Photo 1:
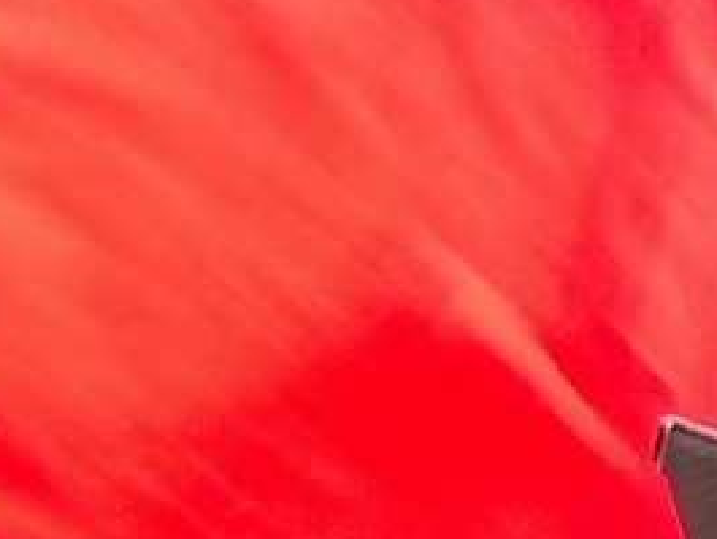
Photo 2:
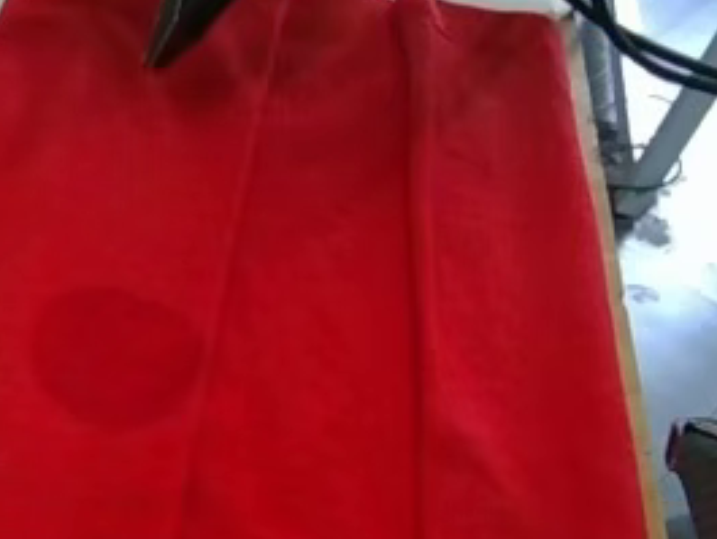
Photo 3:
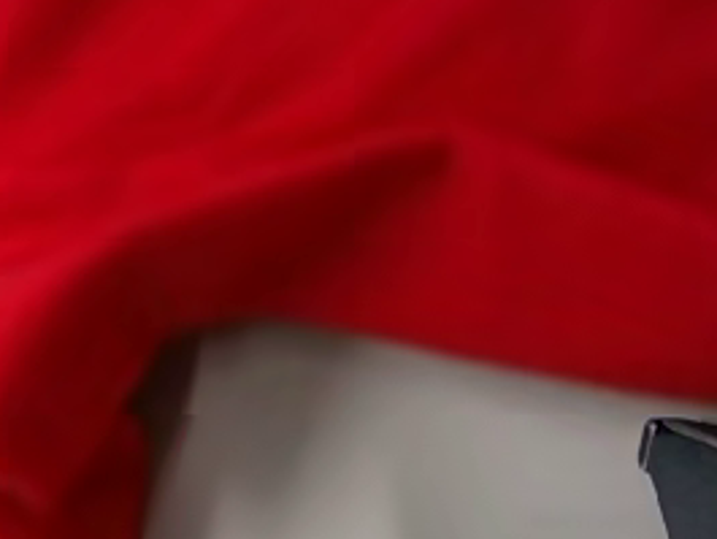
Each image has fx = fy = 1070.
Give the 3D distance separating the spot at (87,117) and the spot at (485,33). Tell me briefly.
Roughly 61 millimetres in a straight line.

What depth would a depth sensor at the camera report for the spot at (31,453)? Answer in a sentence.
I'd say 128 millimetres.

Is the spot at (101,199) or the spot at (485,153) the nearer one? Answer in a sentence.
Pretty sure it's the spot at (485,153).

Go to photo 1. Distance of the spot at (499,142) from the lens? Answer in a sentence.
It's about 255 millimetres away.

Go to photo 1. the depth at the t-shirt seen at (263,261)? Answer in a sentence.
It's about 215 millimetres away.

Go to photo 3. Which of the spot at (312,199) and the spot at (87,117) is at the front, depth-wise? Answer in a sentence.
The spot at (312,199) is nearer the lens.

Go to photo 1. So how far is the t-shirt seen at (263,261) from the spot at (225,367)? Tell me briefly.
Somewhere around 27 millimetres.

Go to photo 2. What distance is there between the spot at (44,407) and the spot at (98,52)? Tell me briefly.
roughly 133 millimetres

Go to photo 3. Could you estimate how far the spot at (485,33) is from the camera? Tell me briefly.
Looks like 117 millimetres.

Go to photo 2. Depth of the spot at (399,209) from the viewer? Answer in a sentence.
I'd say 305 millimetres.

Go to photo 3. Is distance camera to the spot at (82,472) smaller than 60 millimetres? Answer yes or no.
No.

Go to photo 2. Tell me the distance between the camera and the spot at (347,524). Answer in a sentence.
Its depth is about 228 millimetres.

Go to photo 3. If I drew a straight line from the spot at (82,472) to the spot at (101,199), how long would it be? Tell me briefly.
Approximately 41 millimetres.

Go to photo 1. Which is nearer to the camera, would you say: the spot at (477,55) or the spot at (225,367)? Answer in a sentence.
I'd say the spot at (225,367).

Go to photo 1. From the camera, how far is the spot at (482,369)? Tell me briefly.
212 millimetres from the camera.

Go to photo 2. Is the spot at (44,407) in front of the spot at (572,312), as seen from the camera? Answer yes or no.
Yes.

